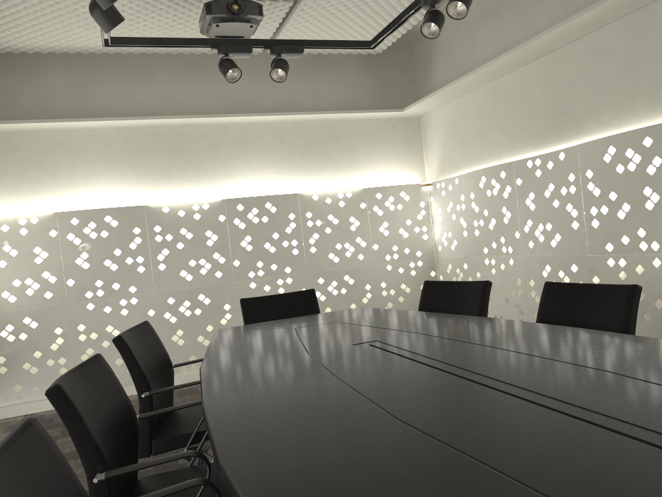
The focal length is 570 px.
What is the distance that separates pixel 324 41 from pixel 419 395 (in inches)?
94.3

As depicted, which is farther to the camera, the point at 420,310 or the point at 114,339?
the point at 420,310

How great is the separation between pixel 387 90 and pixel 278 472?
180 inches

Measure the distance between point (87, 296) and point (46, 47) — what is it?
69.0 inches

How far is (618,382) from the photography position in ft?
3.93

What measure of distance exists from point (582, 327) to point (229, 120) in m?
3.21

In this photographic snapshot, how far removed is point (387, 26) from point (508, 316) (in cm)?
223

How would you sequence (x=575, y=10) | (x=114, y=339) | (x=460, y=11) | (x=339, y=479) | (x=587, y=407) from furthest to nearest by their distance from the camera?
(x=575, y=10) → (x=460, y=11) → (x=114, y=339) → (x=587, y=407) → (x=339, y=479)

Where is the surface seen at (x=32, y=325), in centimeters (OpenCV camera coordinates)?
(-215, 55, 412)

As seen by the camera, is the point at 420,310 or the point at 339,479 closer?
the point at 339,479

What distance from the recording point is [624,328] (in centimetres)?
191

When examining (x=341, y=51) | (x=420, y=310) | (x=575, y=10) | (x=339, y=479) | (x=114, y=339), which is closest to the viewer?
(x=339, y=479)

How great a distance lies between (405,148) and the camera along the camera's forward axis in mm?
5138

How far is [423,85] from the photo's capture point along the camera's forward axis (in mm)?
5072

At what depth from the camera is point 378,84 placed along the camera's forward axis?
5.06m

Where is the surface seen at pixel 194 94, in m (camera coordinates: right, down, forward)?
(-1.08, -1.21, 4.53)

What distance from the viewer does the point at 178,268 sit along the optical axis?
4316 millimetres

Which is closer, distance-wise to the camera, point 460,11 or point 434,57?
point 460,11

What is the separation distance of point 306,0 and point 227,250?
75.1 inches

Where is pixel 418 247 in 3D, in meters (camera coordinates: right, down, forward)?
(0.77, -0.01, 5.02)

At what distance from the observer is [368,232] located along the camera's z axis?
15.9 feet

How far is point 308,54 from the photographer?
15.9 feet

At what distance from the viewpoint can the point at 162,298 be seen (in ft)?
14.0
